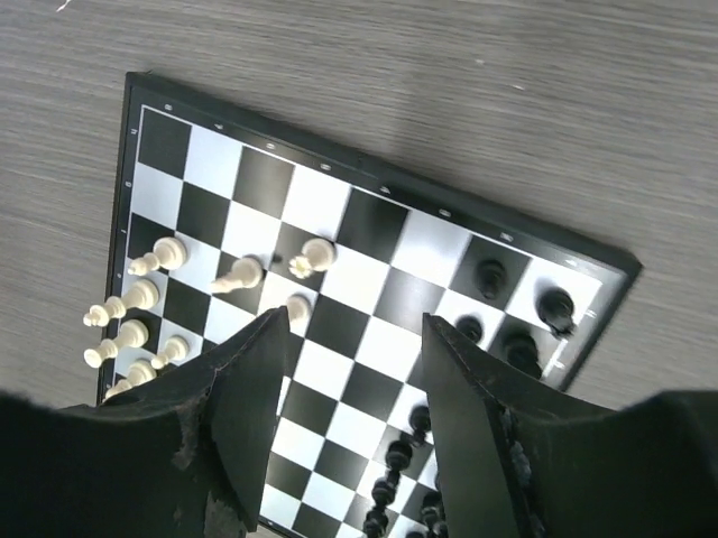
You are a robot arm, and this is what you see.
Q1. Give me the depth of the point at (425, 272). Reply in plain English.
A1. The distance from the camera to the point at (425, 272) is 22.7 cm.

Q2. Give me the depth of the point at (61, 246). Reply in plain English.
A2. The distance from the camera to the point at (61, 246) is 31.3 cm.

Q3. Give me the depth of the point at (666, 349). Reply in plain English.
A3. The distance from the camera to the point at (666, 349) is 22.2 cm.

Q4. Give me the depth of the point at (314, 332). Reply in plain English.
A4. The distance from the camera to the point at (314, 332) is 25.7 cm.

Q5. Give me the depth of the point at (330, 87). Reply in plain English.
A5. The distance from the camera to the point at (330, 87) is 22.7 cm.

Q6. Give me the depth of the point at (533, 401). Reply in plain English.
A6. The distance from the camera to the point at (533, 401) is 7.2 cm.

